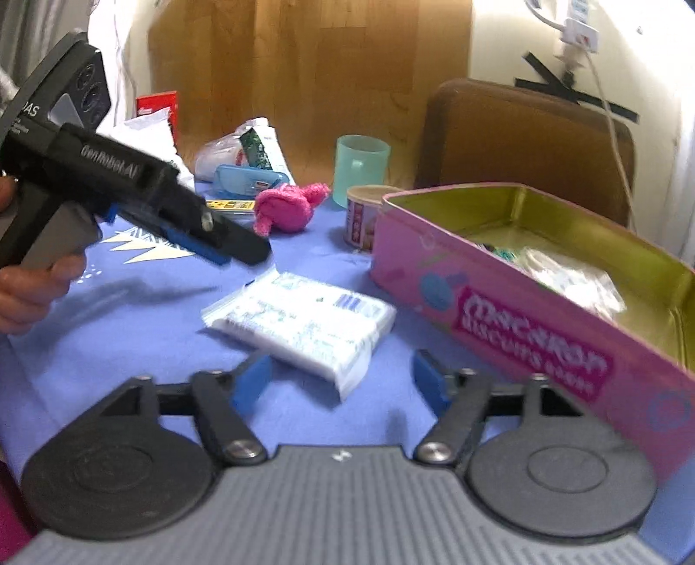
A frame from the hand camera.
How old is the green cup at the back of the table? The photo can't show how old the cup is, so I can't tell.
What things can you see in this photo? I can see a white packet, a pink box with an open top, a green cup, a small tub, a bright pink object, a blue tablecloth, a hand holding a black device, a brown chair back and black gripper fingers.
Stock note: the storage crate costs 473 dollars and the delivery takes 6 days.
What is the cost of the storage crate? The storage crate costs 473 dollars.
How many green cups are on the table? There is one green cup on the table.
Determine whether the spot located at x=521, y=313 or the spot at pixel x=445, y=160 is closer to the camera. the spot located at x=521, y=313
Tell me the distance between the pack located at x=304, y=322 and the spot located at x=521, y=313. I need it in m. 0.129 metres
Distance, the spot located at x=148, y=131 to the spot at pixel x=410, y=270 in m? 0.451 metres
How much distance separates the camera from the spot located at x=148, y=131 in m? 0.406 metres
